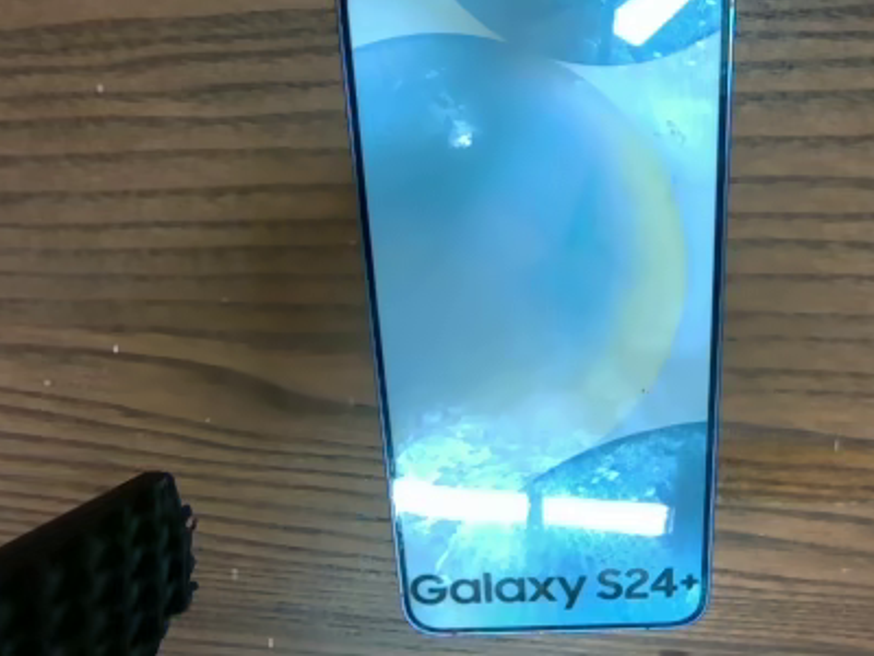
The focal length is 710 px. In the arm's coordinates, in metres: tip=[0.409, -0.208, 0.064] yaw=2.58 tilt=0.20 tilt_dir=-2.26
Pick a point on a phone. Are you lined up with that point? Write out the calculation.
Phone: at (538, 47)
Where the gripper would land: (521, 349)
Gap right in the image ≈ 0.003 m
Gap up in the image ≈ 0.063 m
Image right, in the arm's axes = (cos(yaw), sin(yaw)) = (cos(2.58), sin(2.58)) = (-0.846, 0.533)
Image up, in the arm's axes = (-sin(yaw), cos(yaw)) = (-0.533, -0.846)
Move = gap right * image right + gap up * image up = 0.003 * (-0.846, 0.533) + 0.063 * (-0.533, -0.846) = (-0.036, -0.052) m
New position = tip + move = (0.409, -0.208) + (-0.036, -0.052) = (0.373, -0.260) m
Distance to move = sqrt((-0.036)^2 + (-0.052)^2) = 0.063 m
Lined up (within 0.02 m)? 0.063 >= 0.02, so no
